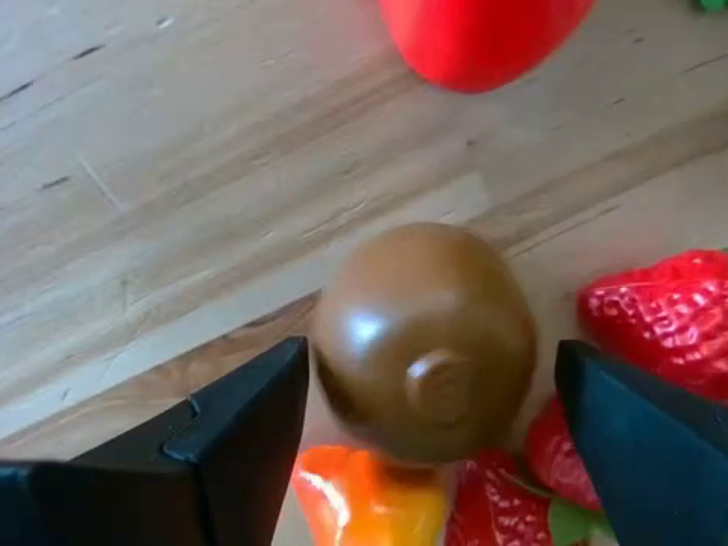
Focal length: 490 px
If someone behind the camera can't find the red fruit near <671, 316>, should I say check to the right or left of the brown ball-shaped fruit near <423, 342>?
Right

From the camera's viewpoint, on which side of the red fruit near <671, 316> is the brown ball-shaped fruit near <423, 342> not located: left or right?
Right

